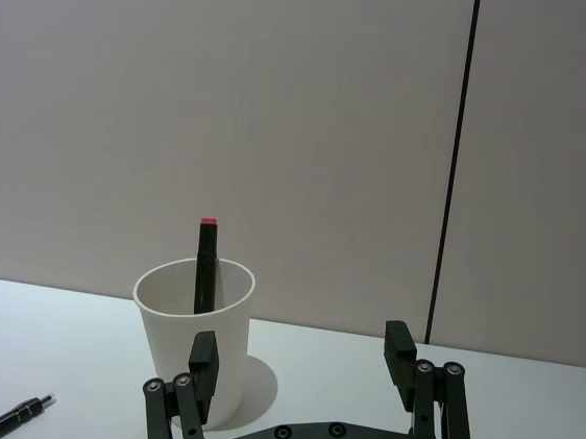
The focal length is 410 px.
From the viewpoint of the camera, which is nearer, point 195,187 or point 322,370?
point 322,370

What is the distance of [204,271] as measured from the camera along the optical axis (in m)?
0.32

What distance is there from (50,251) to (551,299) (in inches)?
21.30

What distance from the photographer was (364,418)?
1.058ft

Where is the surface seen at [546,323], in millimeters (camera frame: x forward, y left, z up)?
(370, -230, -94)

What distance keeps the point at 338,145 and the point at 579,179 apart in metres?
0.20

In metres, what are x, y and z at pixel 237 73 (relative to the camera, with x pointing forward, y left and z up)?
(0.369, 0.050, 0.132)

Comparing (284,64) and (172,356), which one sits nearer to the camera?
(172,356)

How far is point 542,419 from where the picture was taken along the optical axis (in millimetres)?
320

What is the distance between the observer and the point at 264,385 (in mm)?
355

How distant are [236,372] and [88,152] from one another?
0.29 meters

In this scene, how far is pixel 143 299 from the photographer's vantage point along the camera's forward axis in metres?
0.30

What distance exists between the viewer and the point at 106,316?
0.45 metres

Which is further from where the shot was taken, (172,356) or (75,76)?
(75,76)

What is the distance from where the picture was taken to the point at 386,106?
0.34 meters

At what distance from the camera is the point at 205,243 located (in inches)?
12.82

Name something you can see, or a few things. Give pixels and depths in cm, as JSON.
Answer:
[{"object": "cup", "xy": [233, 322], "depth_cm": 27.3}]

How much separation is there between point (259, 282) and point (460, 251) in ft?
0.66
